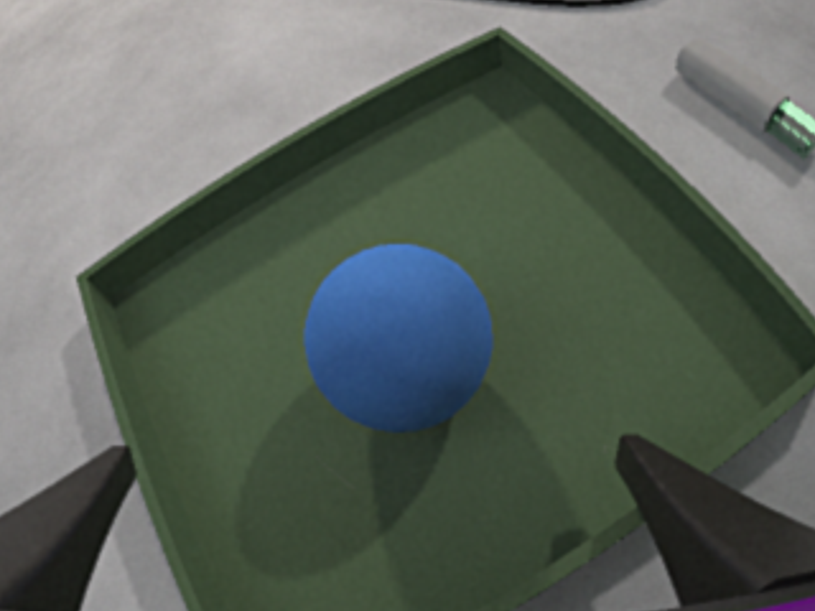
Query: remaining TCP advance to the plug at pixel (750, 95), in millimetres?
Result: approximately 71 millimetres
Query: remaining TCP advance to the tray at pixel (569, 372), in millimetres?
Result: approximately 27 millimetres
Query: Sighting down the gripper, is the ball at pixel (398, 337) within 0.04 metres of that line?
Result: yep
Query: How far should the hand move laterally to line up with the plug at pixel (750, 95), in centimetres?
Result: 11.3 centimetres to the right
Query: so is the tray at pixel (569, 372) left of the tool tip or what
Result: nope
